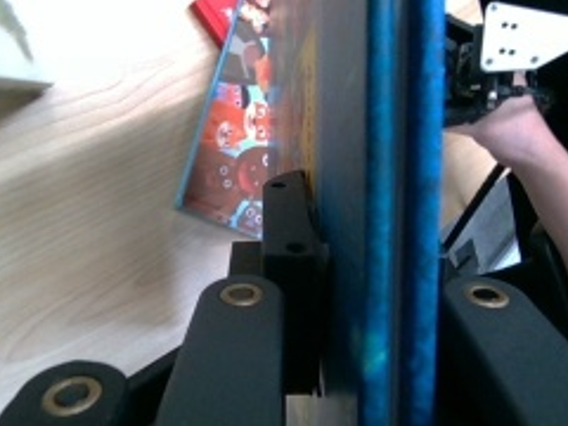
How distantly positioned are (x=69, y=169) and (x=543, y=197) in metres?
0.39

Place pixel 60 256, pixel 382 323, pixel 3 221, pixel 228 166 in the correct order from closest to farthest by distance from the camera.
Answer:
pixel 382 323 < pixel 3 221 < pixel 60 256 < pixel 228 166

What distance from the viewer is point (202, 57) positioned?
38.5cm

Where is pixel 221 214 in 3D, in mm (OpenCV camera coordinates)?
(-46, 1, 373)

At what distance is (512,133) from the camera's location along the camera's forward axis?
435mm

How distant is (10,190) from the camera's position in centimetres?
30.2

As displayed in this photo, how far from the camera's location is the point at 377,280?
65 mm

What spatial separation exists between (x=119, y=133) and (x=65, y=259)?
0.09 metres

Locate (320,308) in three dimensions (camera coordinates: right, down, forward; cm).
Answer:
(0.6, 1.6, 8.8)

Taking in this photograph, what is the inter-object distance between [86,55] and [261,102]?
0.428 ft

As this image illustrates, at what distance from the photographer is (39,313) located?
1.025ft

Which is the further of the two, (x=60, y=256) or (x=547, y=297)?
(x=547, y=297)

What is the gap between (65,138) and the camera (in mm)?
321

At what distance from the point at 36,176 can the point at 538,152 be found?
1.290 feet

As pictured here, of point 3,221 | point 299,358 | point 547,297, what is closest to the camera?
point 299,358

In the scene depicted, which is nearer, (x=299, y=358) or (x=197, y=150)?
(x=299, y=358)

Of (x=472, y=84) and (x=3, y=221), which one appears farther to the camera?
(x=472, y=84)

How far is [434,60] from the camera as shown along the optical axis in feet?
0.20

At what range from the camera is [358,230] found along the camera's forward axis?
0.07 meters

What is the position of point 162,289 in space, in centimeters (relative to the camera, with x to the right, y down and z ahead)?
(-8.7, 5.5, 36.5)

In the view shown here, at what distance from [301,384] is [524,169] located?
425 mm

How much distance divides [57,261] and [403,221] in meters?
0.30

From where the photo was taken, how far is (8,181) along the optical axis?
301 mm
